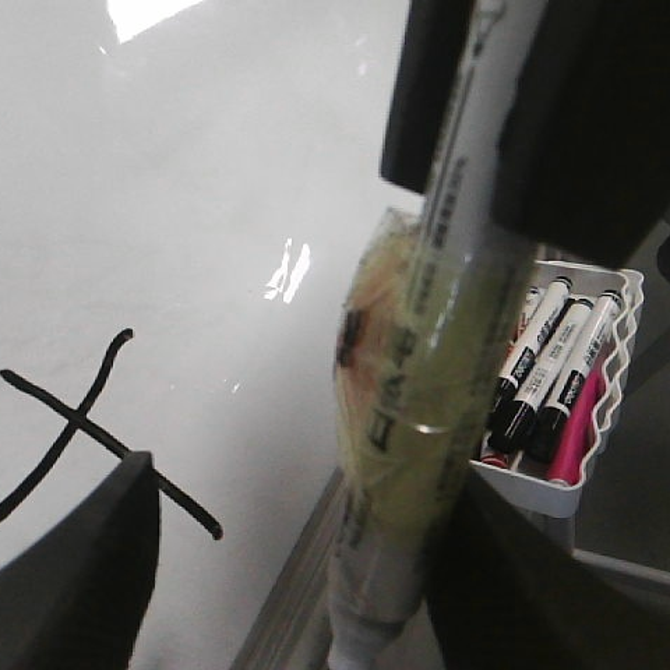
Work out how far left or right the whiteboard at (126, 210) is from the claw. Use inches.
Probably 1.9 in left.
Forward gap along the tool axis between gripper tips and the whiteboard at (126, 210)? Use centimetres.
Roughly 10.4 cm.
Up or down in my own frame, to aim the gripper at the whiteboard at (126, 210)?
Go up.
